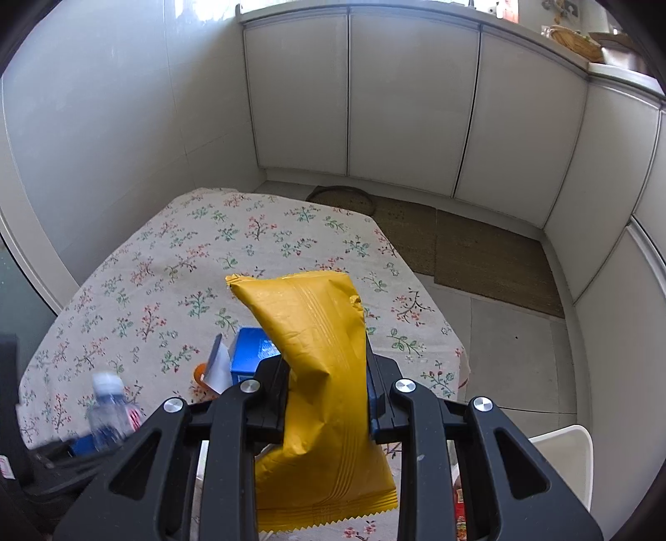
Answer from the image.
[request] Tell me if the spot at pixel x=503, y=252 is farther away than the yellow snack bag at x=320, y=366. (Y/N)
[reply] Y.
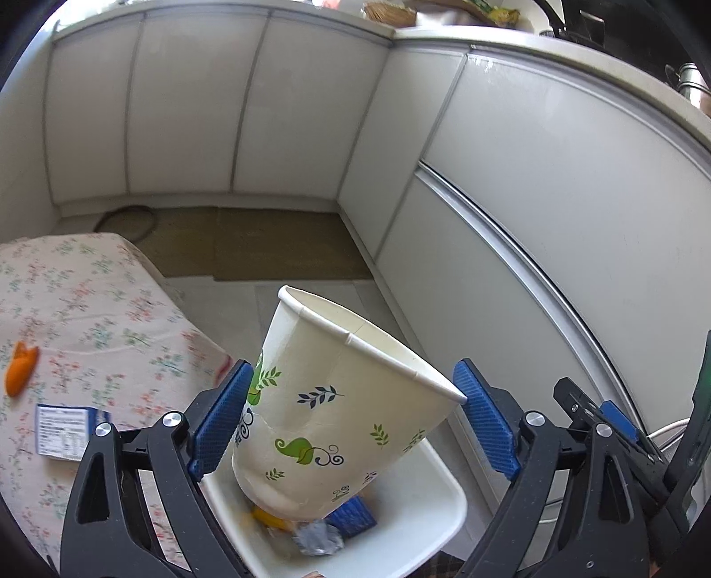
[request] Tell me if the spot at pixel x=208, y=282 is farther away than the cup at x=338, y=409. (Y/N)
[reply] Y.
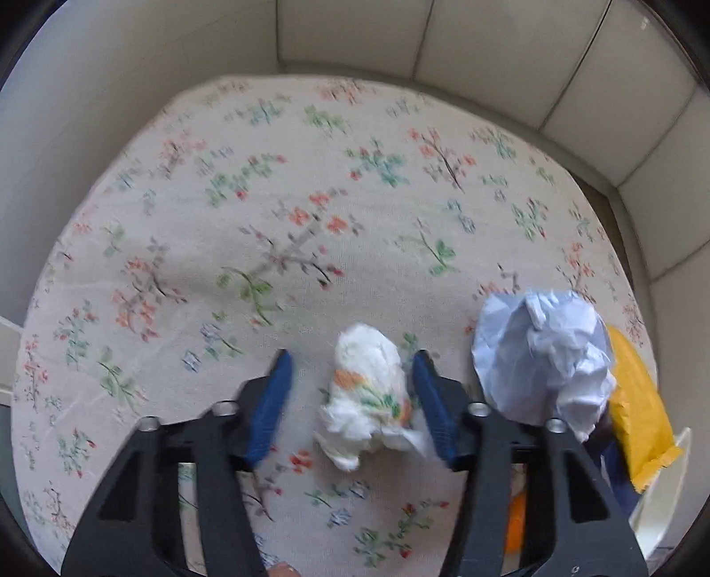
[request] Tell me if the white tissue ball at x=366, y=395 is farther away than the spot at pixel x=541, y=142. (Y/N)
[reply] N.
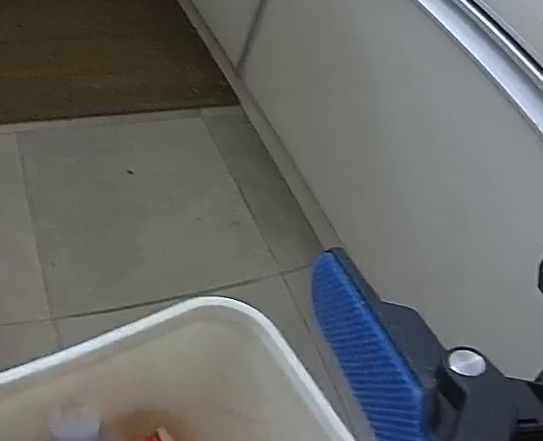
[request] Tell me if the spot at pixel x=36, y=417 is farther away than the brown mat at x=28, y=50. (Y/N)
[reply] N.
